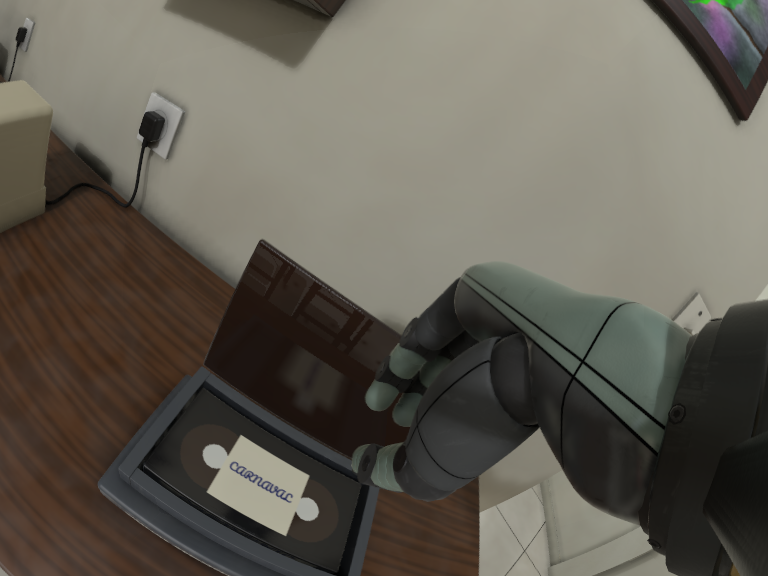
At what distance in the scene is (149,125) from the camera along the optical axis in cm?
36.1

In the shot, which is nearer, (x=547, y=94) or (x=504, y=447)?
(x=504, y=447)

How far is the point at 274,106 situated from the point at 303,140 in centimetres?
6.3

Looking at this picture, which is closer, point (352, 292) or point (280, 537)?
point (280, 537)

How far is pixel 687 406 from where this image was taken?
4.0cm

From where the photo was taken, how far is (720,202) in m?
0.30

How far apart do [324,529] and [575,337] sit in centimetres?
28.5

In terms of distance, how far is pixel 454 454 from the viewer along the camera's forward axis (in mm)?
92

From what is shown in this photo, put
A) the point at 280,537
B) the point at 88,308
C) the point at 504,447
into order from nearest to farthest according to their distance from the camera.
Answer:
the point at 504,447
the point at 280,537
the point at 88,308

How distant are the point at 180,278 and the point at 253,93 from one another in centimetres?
27.8

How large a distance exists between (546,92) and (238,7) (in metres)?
0.41

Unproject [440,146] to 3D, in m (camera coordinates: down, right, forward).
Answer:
(-0.165, 0.066, 0.360)

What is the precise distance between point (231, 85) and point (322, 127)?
0.15 m

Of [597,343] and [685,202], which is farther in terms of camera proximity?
[685,202]

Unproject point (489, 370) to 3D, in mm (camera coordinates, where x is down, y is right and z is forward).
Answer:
(23, 30, 88)

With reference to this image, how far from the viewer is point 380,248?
1.411ft

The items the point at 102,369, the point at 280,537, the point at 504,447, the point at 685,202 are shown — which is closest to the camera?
the point at 504,447

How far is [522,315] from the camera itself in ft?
0.30

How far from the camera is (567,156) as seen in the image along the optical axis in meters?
0.34

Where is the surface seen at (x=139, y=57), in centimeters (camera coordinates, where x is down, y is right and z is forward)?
(-37.5, -39.7, 34.1)

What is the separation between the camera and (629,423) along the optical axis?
48 millimetres

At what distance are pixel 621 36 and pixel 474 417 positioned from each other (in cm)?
46.5

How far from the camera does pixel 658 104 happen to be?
0.899 ft
